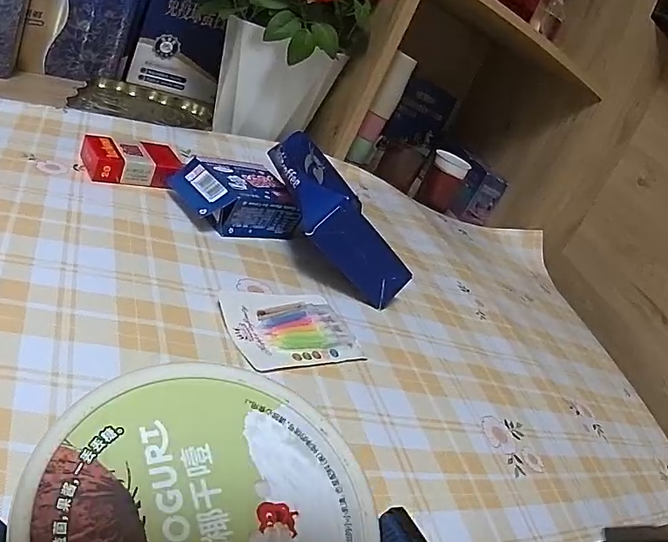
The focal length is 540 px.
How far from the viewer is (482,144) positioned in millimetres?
1098

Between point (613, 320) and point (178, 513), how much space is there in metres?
0.960

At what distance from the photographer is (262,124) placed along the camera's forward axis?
2.393 ft

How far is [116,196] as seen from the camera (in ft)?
1.405

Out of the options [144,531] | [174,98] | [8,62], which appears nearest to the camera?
[144,531]

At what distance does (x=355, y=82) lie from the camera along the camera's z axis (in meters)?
0.736

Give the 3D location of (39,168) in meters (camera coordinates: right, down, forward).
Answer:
(-0.248, -0.099, 0.412)

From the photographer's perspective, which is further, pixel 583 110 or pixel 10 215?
pixel 583 110

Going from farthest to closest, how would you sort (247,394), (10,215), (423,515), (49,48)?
(49,48) > (10,215) > (423,515) > (247,394)

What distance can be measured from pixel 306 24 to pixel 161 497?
2.044ft

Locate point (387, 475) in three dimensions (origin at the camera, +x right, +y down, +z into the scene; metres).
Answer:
(0.036, 0.120, 0.307)

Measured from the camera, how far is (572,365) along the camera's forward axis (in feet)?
2.131

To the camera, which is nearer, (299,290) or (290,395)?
(290,395)

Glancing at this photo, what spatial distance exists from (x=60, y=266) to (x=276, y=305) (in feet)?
0.508

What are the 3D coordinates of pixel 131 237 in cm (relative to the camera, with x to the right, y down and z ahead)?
(-15.0, -2.8, 38.4)

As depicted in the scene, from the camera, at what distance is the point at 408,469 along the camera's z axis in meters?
0.322

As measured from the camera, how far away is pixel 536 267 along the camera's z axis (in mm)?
945

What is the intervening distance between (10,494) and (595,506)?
0.455 m

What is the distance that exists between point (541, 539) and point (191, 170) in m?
0.416

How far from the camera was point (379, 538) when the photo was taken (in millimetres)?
107

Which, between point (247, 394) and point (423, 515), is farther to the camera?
point (423, 515)

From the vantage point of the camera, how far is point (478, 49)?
1.094m

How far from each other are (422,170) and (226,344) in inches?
26.17
